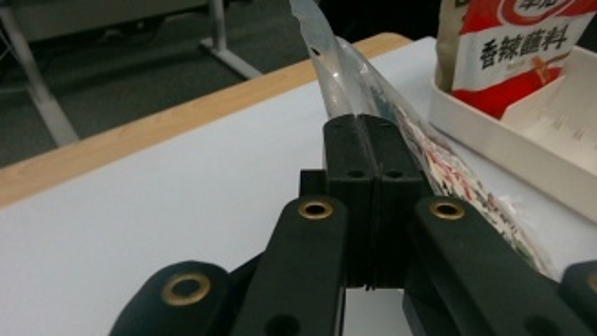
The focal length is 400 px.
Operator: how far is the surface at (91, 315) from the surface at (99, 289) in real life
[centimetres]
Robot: 1.8
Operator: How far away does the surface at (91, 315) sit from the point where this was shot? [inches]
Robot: 10.4
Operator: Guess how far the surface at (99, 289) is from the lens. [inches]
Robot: 11.0
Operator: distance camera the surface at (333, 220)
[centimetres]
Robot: 7.5
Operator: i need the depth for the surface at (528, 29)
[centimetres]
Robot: 36.0
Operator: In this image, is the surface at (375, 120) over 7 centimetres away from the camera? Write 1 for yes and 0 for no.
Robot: 1
